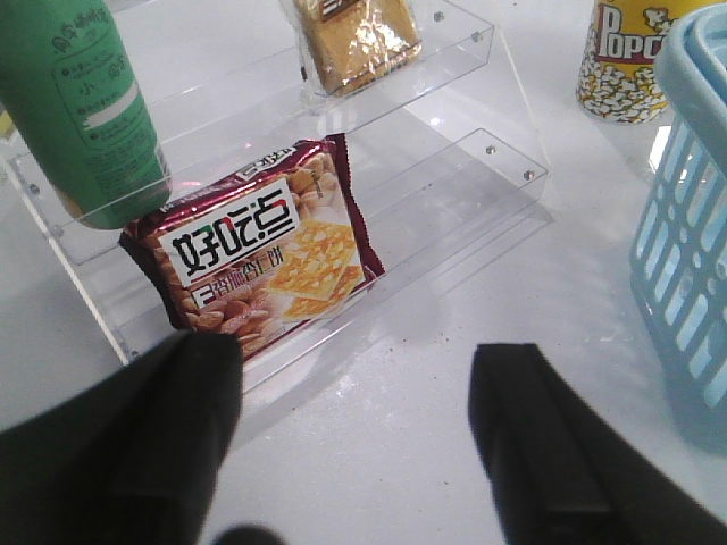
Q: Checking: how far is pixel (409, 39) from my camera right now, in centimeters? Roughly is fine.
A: 41cm
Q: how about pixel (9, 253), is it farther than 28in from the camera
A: no
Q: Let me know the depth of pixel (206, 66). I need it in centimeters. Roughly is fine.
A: 65cm
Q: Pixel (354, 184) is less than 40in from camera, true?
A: yes
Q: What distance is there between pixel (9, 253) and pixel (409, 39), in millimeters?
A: 367mm
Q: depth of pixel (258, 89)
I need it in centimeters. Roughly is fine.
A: 61cm
